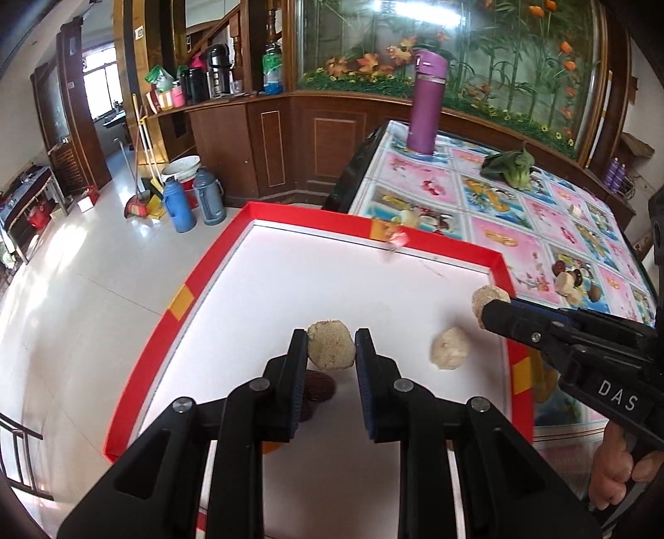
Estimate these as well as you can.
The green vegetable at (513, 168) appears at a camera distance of 37.1 centimetres.
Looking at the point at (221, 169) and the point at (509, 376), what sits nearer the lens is the point at (509, 376).
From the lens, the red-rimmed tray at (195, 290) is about 18.3 centimetres away.
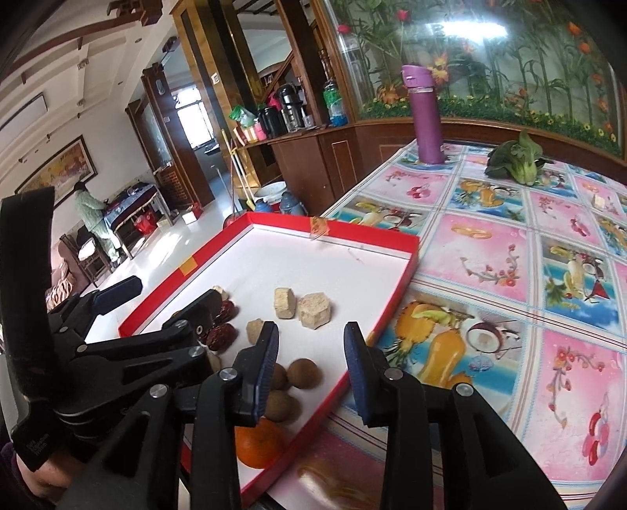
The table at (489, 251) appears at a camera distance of 21.6 centimetres.
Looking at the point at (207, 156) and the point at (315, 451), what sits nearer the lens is the point at (315, 451).
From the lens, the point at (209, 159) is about 384.4 centimetres away.
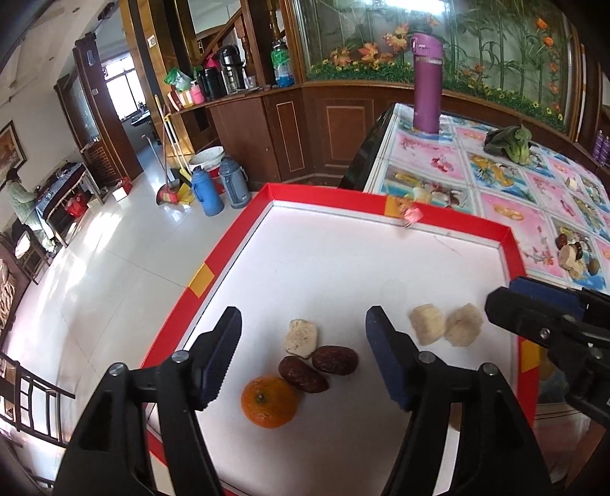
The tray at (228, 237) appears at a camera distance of 20.0 centimetres.
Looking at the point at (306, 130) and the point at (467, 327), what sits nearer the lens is the point at (467, 327).
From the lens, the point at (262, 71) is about 108.5 centimetres away.
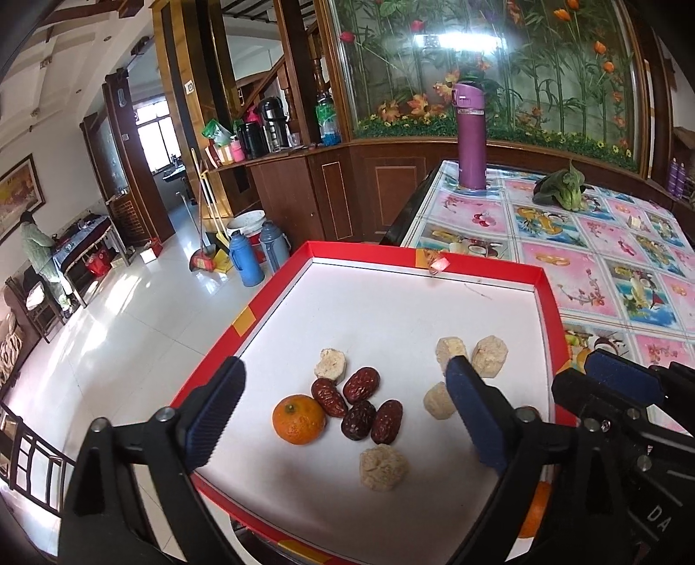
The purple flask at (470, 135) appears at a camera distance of 42.8 centimetres.
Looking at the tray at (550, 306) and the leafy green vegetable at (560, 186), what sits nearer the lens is the tray.
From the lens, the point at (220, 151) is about 149.3 centimetres away.
